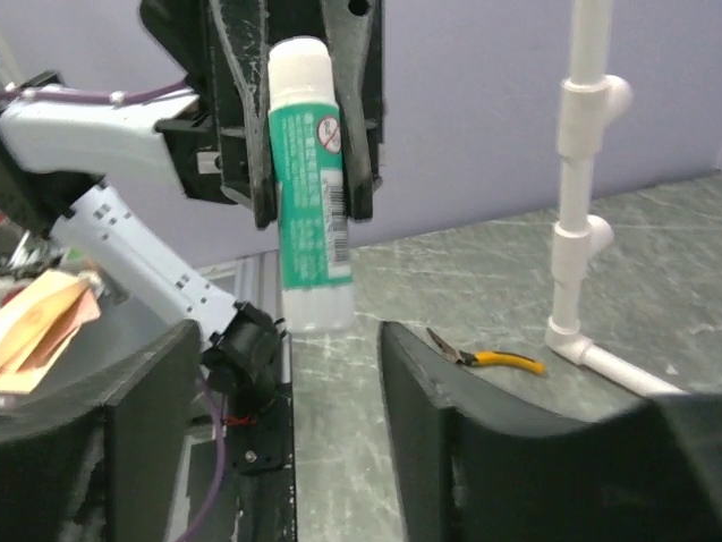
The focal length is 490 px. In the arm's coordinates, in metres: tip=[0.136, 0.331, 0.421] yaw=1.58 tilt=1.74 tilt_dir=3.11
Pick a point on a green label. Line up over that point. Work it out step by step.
Green label: at (303, 124)
Where the gripper would land: below the picture
Offset right in the picture: about 0.016 m
Offset up in the picture: about 0.018 m
Picture right, in the arm's axes = (cos(yaw), sin(yaw)) = (cos(1.58), sin(1.58)) = (-0.009, 1.000)
Picture up, in the arm's axes = (-sin(yaw), cos(yaw)) = (-1.000, -0.009)
Move = offset right * picture right + offset up * picture up = 0.016 * (-0.009, 1.000) + 0.018 * (-1.000, -0.009) = (-0.018, 0.016) m
Goal = tip + move = (0.136, 0.331) + (-0.018, 0.016) = (0.118, 0.347) m
Length of the move = sqrt((-0.018)^2 + 0.016^2) = 0.024 m
Lined up to begin with (within 0.02 m)? 0.024 >= 0.02, so no
